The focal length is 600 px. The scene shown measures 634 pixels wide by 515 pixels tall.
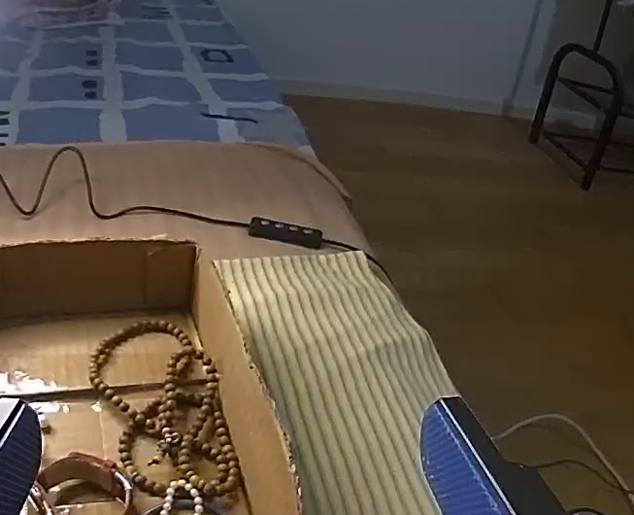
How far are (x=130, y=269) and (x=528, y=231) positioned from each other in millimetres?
1201

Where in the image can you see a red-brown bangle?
(88,499)

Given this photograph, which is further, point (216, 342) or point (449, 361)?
point (449, 361)

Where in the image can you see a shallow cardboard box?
(244, 368)

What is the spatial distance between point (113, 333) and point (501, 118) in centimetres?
195.0

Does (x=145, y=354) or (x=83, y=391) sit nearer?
(x=83, y=391)

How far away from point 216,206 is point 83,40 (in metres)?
0.658

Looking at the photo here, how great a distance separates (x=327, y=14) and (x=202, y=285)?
1.542m

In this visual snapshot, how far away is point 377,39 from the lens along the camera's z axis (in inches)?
72.14

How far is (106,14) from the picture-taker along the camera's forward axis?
1128 millimetres

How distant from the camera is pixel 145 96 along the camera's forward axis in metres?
0.836

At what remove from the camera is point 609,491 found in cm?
78.2

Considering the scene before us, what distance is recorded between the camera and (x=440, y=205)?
142.8 cm

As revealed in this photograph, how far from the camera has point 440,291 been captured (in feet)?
3.748

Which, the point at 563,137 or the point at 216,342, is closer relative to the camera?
the point at 216,342

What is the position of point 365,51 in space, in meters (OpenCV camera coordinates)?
(0.168, -0.657, 1.848)

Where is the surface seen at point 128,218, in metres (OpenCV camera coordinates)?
(-0.176, -0.037, 0.541)

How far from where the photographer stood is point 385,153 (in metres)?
1.619

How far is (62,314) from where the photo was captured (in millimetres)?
405
